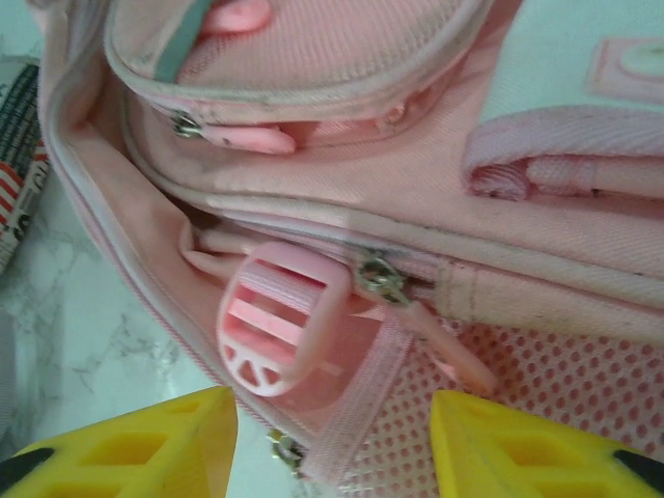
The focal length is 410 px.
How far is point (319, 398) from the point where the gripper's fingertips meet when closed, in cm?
2.0

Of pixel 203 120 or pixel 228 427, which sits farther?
pixel 203 120

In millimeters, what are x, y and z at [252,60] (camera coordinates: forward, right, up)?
(127, -25, 60)

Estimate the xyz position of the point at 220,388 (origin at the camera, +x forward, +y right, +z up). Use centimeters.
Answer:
(8.7, -2.4, -2.9)

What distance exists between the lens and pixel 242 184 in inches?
4.89

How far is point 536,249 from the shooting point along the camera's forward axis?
0.086 meters

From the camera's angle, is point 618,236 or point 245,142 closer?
point 618,236

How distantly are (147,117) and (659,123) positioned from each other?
0.159 metres

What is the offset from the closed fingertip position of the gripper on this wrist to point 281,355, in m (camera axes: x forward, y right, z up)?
(0.009, -0.013, 0.010)

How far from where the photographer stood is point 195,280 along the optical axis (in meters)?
0.132

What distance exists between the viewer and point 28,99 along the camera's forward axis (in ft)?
0.776

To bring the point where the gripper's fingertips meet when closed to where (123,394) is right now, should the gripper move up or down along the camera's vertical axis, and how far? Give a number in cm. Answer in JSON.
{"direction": "down", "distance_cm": 2.6}

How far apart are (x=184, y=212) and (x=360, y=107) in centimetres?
7.7

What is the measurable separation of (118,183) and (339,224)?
3.27 inches

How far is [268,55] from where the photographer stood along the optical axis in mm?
126

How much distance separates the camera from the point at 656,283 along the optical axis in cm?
7.7

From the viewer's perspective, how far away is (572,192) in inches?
3.42

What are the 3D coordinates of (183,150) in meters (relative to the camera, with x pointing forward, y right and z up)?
(0.145, -0.053, 0.036)

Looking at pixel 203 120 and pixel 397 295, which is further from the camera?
pixel 203 120

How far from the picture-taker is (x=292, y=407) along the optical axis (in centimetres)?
11.3

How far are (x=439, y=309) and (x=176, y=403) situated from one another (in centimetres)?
6.2

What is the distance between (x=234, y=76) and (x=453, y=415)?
0.367 ft

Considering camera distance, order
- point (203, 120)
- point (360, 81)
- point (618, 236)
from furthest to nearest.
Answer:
point (203, 120)
point (360, 81)
point (618, 236)

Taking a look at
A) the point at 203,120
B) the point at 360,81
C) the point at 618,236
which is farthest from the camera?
the point at 203,120

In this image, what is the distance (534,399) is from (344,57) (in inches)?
3.87

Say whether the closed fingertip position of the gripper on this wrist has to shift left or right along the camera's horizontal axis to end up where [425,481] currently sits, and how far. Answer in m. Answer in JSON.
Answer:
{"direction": "right", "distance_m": 0.021}

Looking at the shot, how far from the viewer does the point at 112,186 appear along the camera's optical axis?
0.445ft
